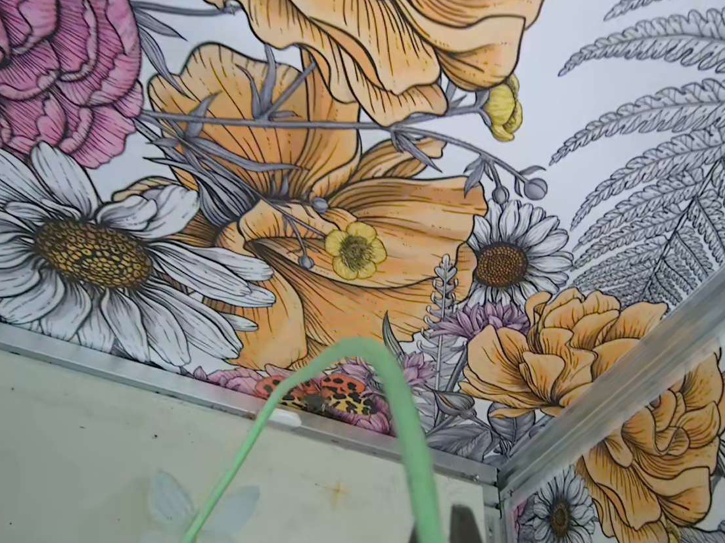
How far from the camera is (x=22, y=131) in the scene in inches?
16.51

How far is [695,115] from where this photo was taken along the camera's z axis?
1.006 ft

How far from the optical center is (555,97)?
32.2 cm

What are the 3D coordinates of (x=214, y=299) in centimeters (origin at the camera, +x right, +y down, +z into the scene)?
(-15.0, 2.9, 50.5)

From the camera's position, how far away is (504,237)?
0.40 m

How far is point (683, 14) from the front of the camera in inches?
10.74

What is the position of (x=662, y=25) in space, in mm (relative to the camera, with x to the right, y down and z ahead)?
(211, -163, 279)

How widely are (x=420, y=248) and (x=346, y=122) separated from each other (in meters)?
0.13

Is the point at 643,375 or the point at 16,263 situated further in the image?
the point at 16,263

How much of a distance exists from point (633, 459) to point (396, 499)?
0.932 ft

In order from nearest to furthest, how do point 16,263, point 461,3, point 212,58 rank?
point 461,3 < point 212,58 < point 16,263

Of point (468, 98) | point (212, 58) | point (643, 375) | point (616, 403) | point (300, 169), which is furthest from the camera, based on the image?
point (616, 403)

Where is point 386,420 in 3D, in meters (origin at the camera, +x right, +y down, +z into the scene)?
(0.037, 0.193, 0.608)

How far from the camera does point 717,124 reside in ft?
1.00

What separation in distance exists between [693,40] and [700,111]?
0.174 ft

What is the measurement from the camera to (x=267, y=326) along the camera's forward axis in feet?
1.71

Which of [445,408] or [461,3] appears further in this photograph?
[445,408]

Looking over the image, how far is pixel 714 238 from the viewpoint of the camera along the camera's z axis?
361mm

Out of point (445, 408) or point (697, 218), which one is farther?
point (445, 408)

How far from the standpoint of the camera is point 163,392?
22.02 inches

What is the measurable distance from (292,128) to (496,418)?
0.43 metres

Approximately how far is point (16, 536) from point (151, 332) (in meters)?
0.20

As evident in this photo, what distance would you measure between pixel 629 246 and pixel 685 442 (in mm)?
197
